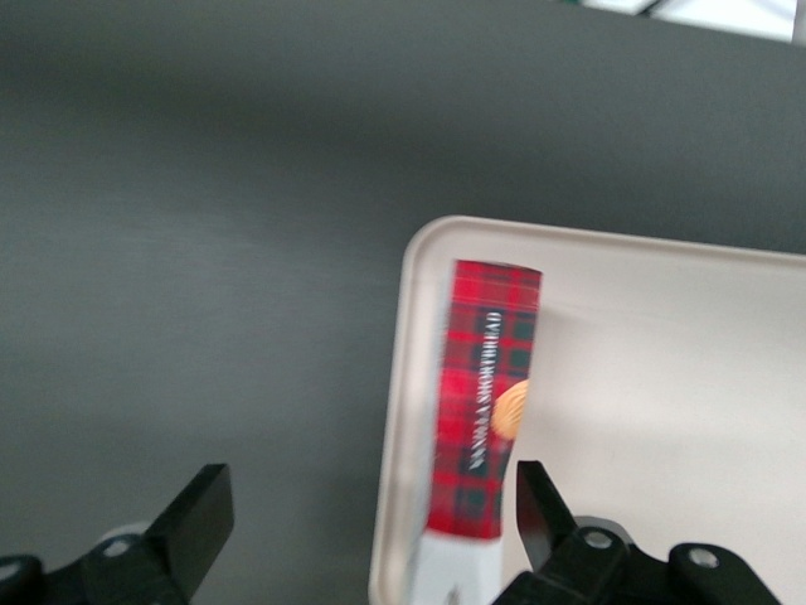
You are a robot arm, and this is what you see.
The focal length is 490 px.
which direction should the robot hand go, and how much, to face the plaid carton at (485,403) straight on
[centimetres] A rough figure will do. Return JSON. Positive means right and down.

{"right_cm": 5, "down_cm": 0}

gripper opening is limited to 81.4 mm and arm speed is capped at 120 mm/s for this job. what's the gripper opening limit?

81.4 mm

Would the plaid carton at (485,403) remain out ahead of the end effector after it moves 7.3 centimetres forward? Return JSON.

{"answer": false}

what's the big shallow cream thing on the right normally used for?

holding or carrying items

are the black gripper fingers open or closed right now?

open

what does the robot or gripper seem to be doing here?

it seems to be picking up a box from a tray or placing it there.

